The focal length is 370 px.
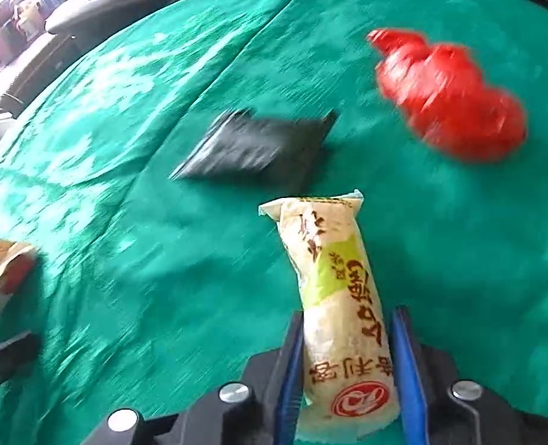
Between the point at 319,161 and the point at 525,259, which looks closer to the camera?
the point at 525,259

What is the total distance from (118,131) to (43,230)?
90mm

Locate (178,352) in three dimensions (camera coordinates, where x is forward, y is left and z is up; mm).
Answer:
(148, 43, -55)

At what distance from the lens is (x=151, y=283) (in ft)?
0.559

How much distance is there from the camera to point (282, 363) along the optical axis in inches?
3.38

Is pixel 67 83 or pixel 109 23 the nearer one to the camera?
pixel 67 83

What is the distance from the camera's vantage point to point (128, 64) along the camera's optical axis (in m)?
0.318

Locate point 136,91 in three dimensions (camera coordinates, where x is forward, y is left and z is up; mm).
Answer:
(279, 118, 107)

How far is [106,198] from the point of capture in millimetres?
214

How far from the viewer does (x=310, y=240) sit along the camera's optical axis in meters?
0.119

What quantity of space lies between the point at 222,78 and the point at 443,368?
0.763 ft

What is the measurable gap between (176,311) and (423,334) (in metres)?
0.105

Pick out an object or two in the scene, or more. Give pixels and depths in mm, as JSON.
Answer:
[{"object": "snack packet", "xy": [341, 312], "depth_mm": 100}]

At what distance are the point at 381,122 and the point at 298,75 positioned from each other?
7.4 cm

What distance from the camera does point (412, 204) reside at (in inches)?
5.95

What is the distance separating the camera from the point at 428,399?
0.216 feet

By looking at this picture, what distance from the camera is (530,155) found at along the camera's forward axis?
0.145 meters

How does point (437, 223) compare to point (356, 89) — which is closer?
point (437, 223)
